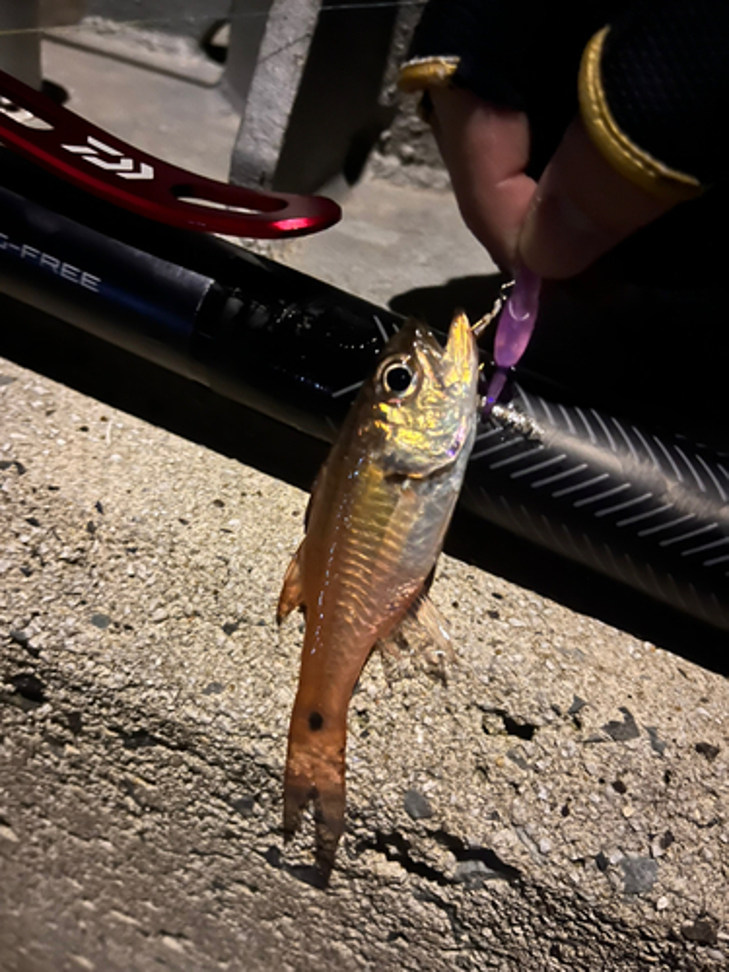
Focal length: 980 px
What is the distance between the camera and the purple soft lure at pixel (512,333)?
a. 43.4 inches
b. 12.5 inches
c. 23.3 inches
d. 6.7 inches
d.
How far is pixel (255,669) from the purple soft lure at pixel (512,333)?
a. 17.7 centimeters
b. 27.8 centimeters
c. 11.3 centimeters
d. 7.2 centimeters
d.
